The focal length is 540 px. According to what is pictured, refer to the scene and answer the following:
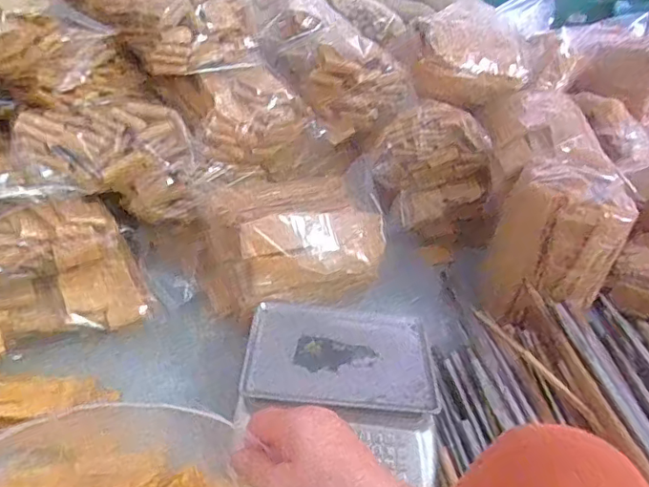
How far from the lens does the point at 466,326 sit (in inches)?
49.78

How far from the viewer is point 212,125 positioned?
1.20 m

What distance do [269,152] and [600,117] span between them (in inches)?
39.15

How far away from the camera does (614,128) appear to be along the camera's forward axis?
1.56m

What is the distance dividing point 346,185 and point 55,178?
652 mm

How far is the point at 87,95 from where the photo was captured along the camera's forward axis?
3.750ft

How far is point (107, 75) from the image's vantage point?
1.21m

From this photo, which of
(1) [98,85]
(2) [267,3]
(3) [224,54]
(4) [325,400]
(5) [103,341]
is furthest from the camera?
(2) [267,3]

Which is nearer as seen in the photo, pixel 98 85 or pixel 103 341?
pixel 103 341

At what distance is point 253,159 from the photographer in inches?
53.20

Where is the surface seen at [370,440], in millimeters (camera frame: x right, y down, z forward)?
(75, 321, 873)

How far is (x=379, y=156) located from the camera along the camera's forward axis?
146.6 centimetres

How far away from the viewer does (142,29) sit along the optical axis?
1173mm

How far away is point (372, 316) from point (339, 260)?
0.16 metres

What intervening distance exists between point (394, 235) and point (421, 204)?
0.12 m

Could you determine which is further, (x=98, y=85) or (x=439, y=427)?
(x=98, y=85)

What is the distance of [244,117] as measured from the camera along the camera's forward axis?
4.100ft

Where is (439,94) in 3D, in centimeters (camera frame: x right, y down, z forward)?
(32.5, -42.2, 151.1)

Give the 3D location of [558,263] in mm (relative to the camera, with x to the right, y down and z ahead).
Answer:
(506, 42, 1155)

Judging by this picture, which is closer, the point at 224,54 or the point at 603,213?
the point at 603,213

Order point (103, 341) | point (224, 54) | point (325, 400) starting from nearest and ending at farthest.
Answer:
point (325, 400) → point (103, 341) → point (224, 54)

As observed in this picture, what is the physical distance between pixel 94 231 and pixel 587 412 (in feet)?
3.08

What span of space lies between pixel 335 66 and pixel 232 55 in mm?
263
